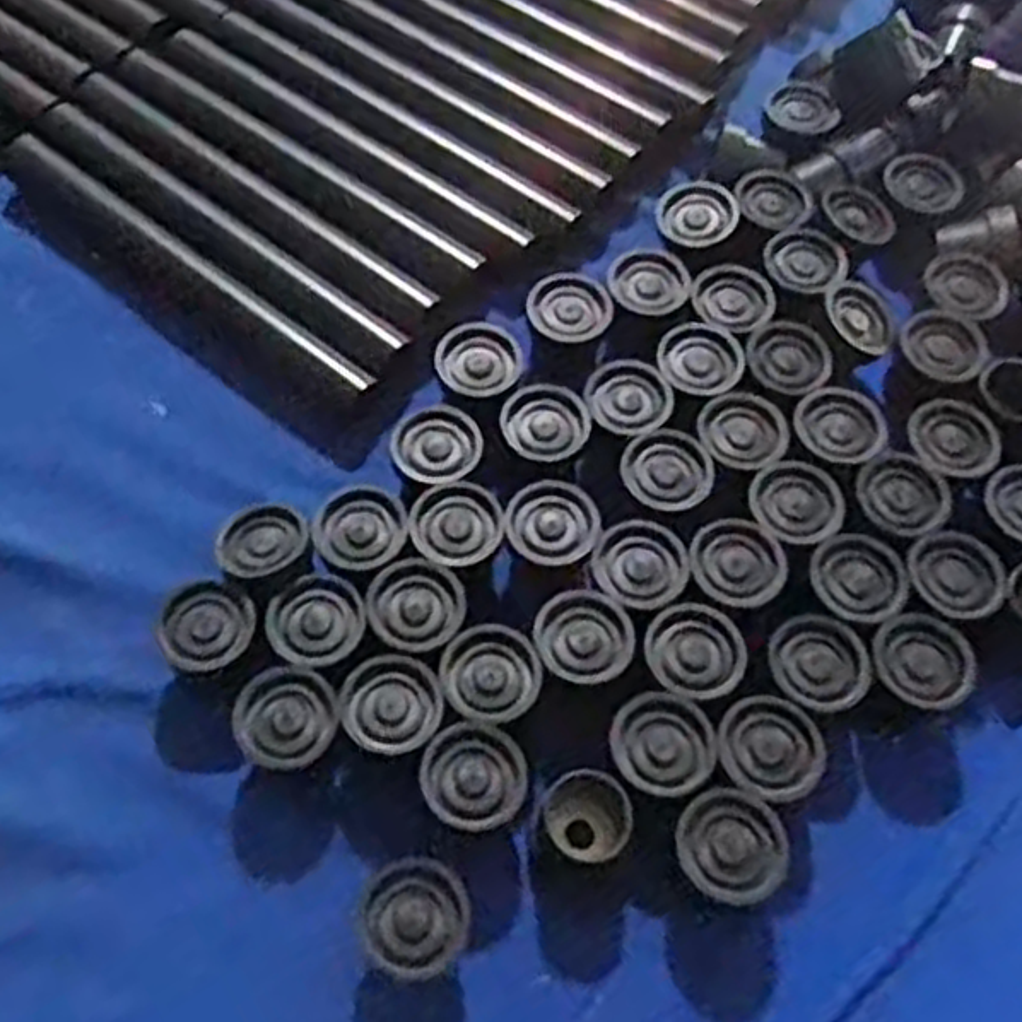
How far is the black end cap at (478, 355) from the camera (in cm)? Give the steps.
Endpoints: (433, 360), (523, 360)
Physical span ≈ 3.8 cm
Span in pixels = 523 - 433 = 90 px
Focal length ≈ 1130 px
Depth = focal length · physical span / span in pixels = 1130 · 3.8 / 90 = 47.7 cm
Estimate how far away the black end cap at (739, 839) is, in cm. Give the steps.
Endpoints: (731, 787), (731, 907)
Physical span ≈ 4.0 cm
Span in pixels = 907 - 787 = 120 px
Depth = focal length · physical span / span in pixels = 1130 · 4.0 / 120 = 37.7 cm
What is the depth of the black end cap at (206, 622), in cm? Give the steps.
Endpoints: (155, 629), (256, 629)
Physical span ≈ 3.8 cm
Span in pixels = 256 - 155 = 101 px
Depth = focal length · physical span / span in pixels = 1130 · 3.8 / 101 = 42.5 cm
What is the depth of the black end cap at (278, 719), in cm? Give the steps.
Endpoints: (231, 719), (338, 719)
Physical span ≈ 3.8 cm
Span in pixels = 338 - 231 = 107 px
Depth = focal length · physical span / span in pixels = 1130 · 3.8 / 107 = 40.1 cm
